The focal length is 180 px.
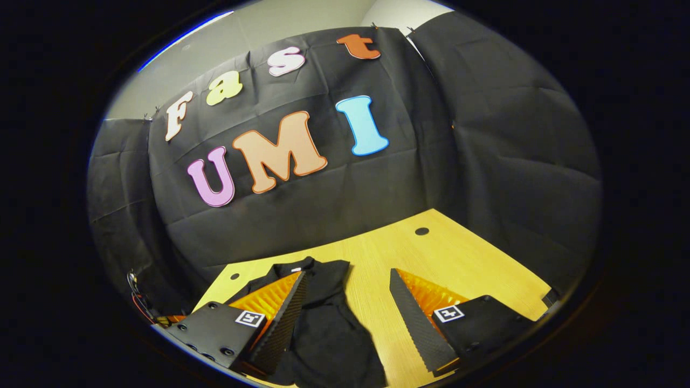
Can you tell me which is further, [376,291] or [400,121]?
[400,121]

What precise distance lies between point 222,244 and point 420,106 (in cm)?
124.6

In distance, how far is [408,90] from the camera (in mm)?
606

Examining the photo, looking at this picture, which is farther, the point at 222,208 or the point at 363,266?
the point at 222,208

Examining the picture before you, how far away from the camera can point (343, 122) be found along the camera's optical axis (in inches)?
25.58

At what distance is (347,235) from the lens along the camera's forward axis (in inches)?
30.97

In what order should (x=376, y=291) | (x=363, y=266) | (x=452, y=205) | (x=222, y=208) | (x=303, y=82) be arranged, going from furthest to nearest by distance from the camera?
(x=452, y=205) → (x=222, y=208) → (x=303, y=82) → (x=363, y=266) → (x=376, y=291)

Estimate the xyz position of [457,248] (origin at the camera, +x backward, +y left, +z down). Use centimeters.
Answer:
(-42.7, -34.0, 12.5)

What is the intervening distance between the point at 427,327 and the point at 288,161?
0.724 metres

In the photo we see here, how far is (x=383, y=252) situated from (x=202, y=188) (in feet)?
2.876

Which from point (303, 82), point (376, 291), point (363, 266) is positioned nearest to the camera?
point (376, 291)

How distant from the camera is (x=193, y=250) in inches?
28.61

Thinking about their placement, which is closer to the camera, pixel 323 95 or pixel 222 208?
pixel 323 95

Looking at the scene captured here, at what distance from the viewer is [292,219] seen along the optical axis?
0.748 m

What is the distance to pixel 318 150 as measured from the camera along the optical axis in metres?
0.676

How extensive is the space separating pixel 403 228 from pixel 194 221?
102.1 centimetres

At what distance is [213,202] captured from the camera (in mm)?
701

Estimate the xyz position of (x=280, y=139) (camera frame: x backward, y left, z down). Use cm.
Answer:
(-64.0, 24.8, -32.9)

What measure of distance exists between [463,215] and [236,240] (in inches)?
47.96

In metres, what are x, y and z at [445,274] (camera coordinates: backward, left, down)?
(-0.354, -0.254, 0.175)

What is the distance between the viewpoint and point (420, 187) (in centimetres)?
75.2

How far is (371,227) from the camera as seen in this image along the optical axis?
0.783 metres

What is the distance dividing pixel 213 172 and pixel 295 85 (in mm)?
582
